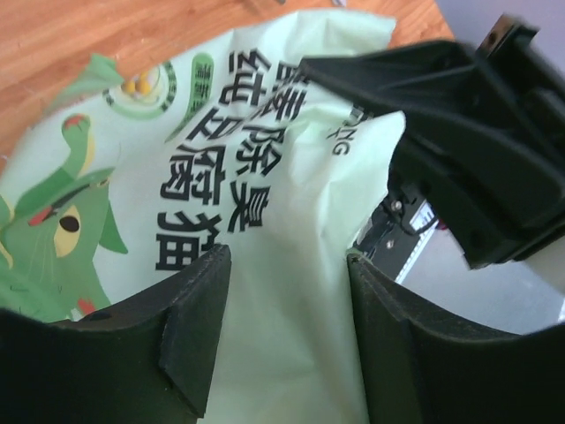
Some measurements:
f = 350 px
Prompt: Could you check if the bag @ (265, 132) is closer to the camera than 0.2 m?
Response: Yes.

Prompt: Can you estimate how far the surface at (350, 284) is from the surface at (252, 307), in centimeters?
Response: 4.0 cm.

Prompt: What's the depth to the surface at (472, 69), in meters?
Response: 0.155 m.

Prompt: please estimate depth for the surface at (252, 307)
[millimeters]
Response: 136 mm.

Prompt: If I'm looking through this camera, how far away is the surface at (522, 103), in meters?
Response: 0.140 m.

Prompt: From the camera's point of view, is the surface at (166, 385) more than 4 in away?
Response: No.

